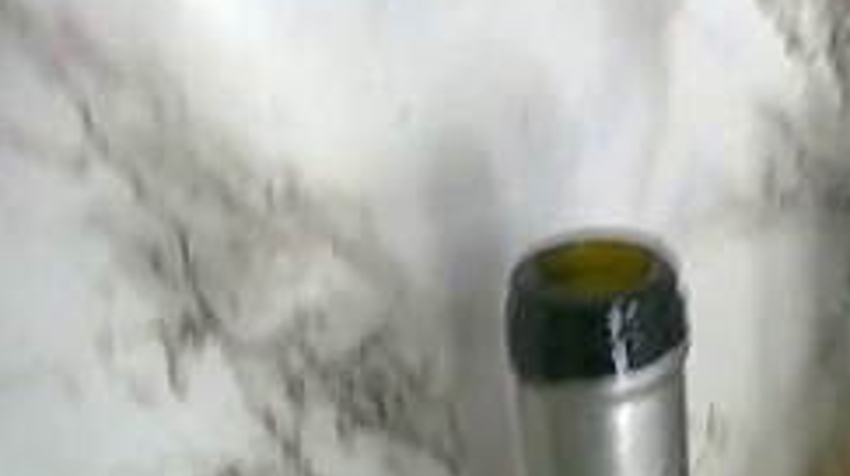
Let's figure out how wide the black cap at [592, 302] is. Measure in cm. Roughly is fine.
3 cm.
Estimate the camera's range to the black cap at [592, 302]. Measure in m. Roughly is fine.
0.21 m.
